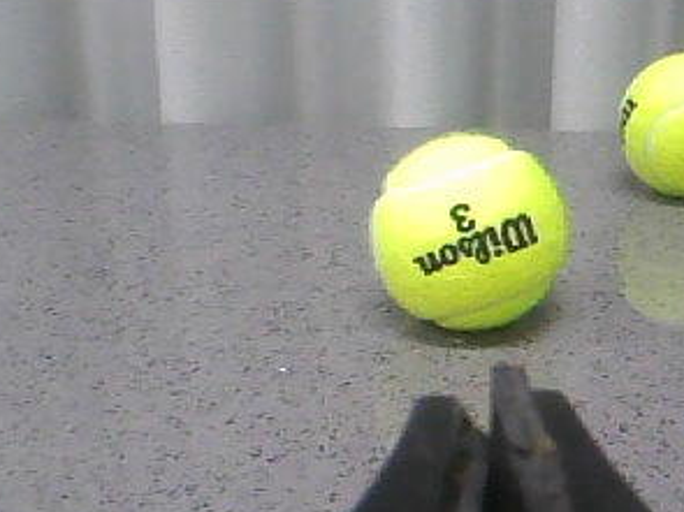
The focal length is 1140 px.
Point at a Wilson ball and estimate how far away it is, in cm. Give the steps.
Location: (469, 230)
Edges: (372, 231), (569, 231)
Size in the image = 569 - 372 = 197 px
Real size ≈ 6.6 cm
Depth = focal length · real size / size in the image = 1140 · 6.6 / 197 = 38.2 cm
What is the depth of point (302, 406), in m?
0.344
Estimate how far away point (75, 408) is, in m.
0.343
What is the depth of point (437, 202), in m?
0.368
